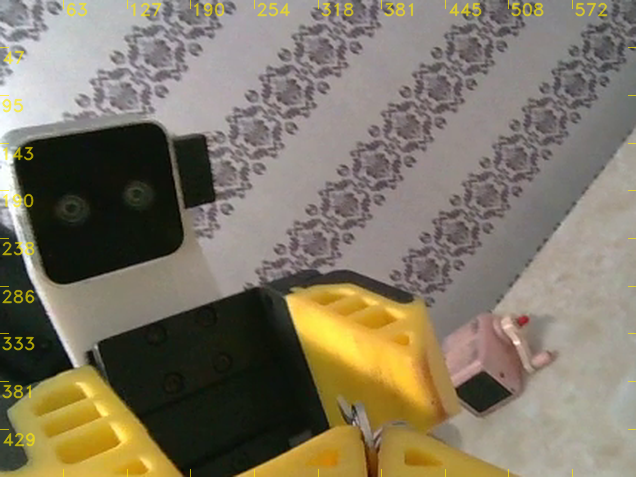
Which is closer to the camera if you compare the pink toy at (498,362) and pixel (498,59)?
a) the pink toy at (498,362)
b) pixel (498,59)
a

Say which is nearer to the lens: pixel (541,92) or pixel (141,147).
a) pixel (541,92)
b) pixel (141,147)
b

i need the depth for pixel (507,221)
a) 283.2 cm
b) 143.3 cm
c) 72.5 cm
c

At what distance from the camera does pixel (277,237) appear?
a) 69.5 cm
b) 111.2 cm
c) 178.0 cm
a

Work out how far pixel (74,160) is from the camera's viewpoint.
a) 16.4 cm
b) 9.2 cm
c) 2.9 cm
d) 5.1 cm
a

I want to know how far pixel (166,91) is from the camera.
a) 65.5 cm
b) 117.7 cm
a

